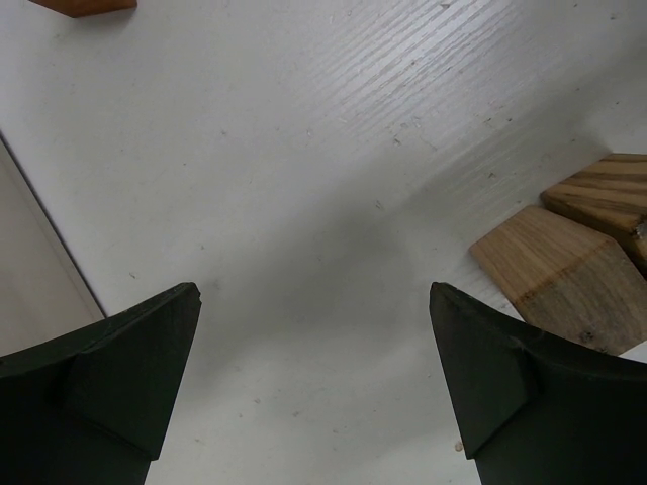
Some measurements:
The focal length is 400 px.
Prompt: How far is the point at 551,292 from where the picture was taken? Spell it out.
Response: four inches

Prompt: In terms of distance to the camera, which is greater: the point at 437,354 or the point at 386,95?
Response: the point at 437,354

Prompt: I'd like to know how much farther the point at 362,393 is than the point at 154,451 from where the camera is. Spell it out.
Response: three inches

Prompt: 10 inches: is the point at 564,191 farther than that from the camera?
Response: no

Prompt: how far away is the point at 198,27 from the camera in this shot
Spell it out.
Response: six inches

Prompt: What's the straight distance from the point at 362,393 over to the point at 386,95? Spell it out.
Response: five inches

